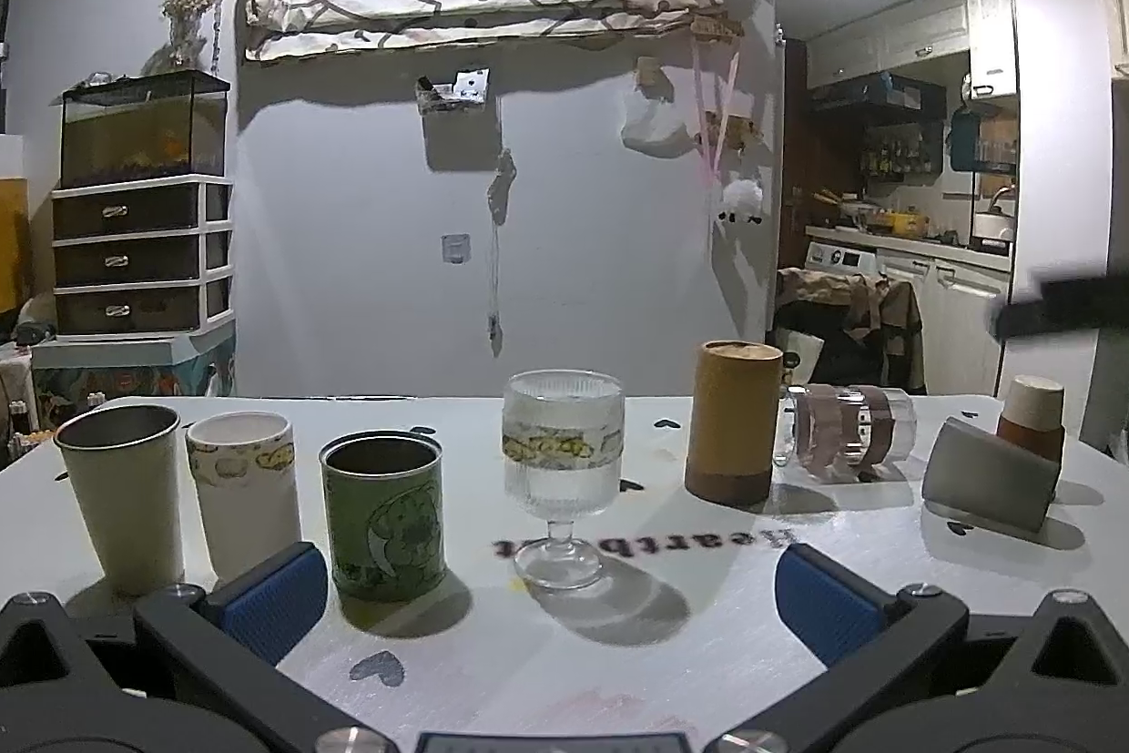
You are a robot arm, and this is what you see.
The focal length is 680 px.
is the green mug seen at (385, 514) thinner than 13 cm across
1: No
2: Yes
2
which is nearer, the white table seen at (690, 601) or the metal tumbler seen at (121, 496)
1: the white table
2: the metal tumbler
2
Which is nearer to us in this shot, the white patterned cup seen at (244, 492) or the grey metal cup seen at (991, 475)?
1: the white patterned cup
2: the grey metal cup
1
